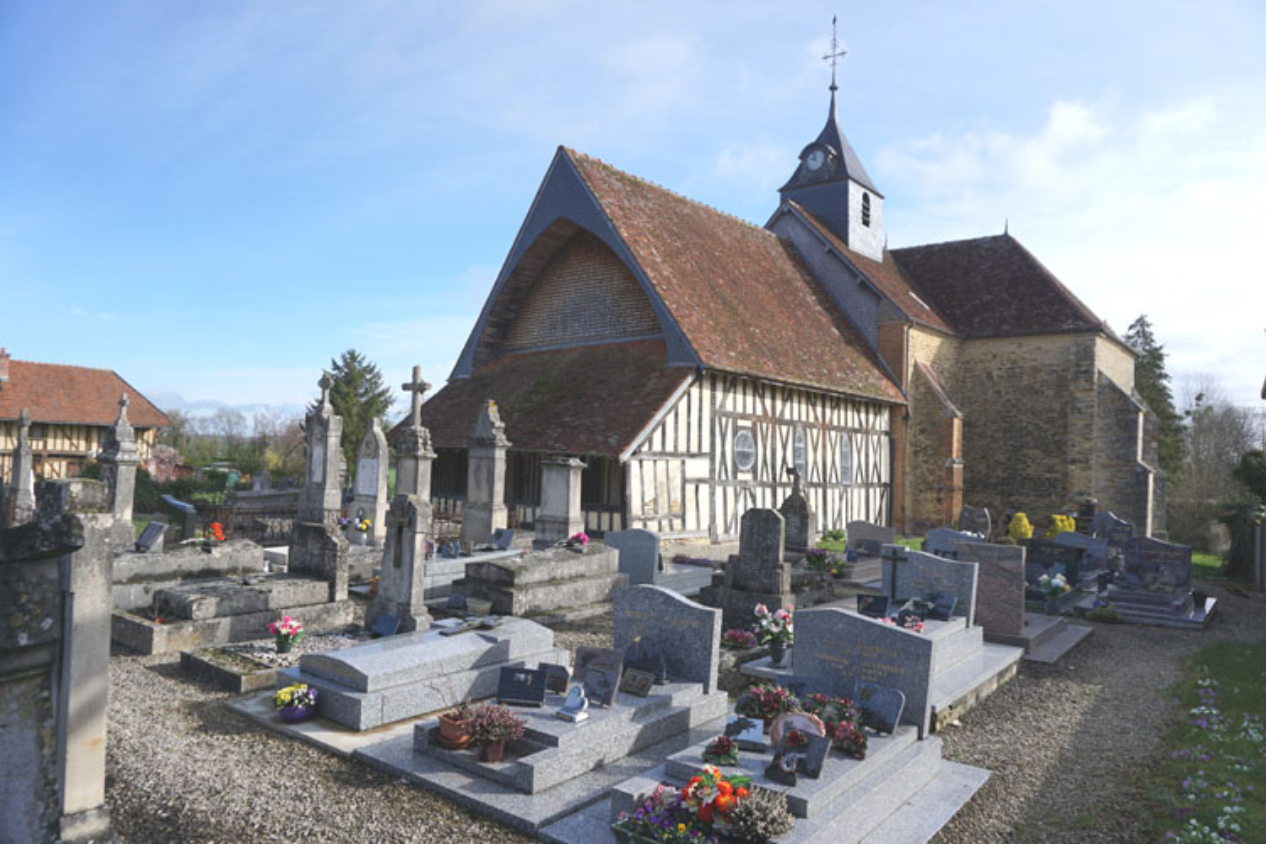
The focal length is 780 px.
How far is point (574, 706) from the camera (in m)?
6.297
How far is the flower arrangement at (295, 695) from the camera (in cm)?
664.8
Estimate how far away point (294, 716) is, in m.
6.570
